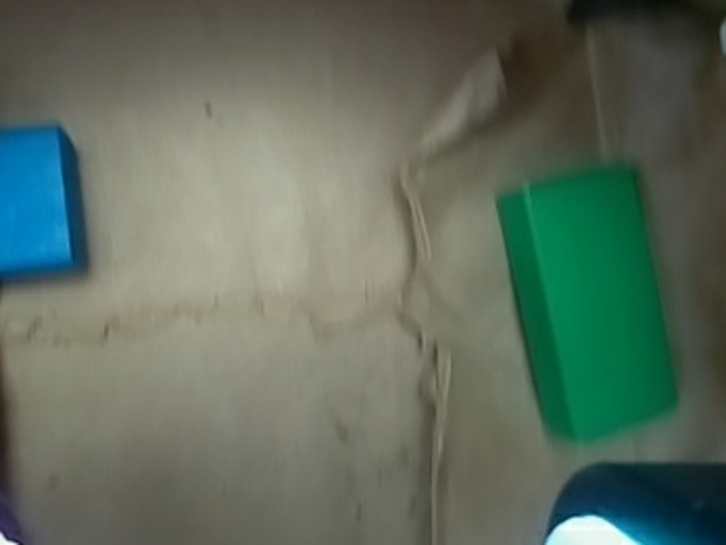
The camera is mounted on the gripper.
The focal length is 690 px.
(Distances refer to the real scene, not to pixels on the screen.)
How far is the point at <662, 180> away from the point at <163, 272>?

5.5 inches

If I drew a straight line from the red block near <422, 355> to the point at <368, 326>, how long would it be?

Can't see any red block

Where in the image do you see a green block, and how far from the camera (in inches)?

<587, 303>, 7.0 inches

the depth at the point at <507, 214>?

7.2 inches

